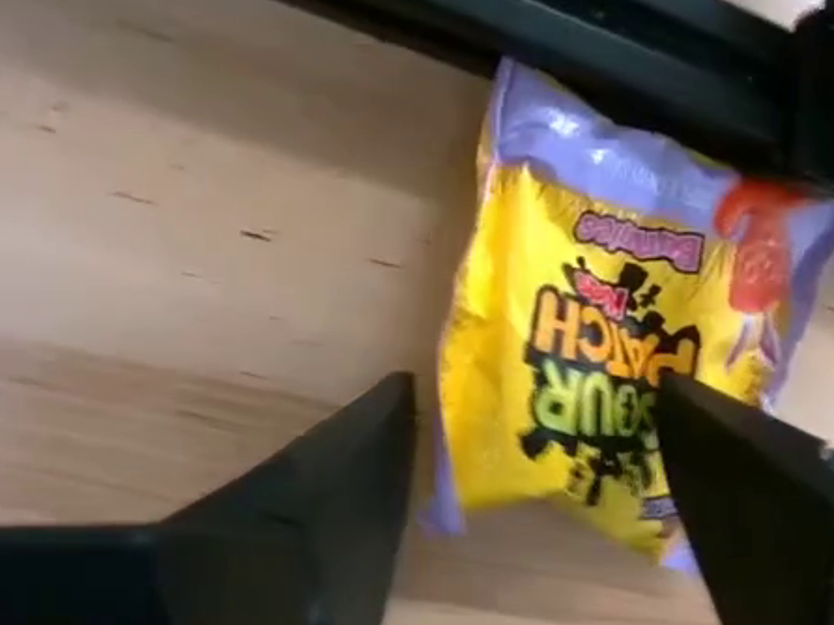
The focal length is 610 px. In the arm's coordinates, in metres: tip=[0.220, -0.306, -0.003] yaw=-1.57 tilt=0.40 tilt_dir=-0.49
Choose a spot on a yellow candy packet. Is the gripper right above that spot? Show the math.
Yellow candy packet: pixel (606, 334)
Spot straight below the gripper: (545, 397)
Error right in the picture ~ 0.007 m
Error up in the picture ~ 0.012 m
Picture right, in the arm's axes = (cos(yaw), sin(yaw)) = (cos(-1.57), sin(-1.57)) = (0.001, -1.000)
Picture up, in the arm's axes = (-sin(yaw), cos(yaw)) = (1.000, 0.001)
Move = error right * picture right + error up * picture up = 0.007 * (0.001, -1.000) + 0.012 * (1.000, 0.001) = (0.012, -0.007) m
Goal = tip + move = (0.220, -0.306) + (0.012, -0.007) = (0.232, -0.313) m
Distance to move = sqrt(0.012**2 + (-0.007)**2) = 0.014 m
Lined up (within 0.02 m)? 0.014 < 0.02, so yes
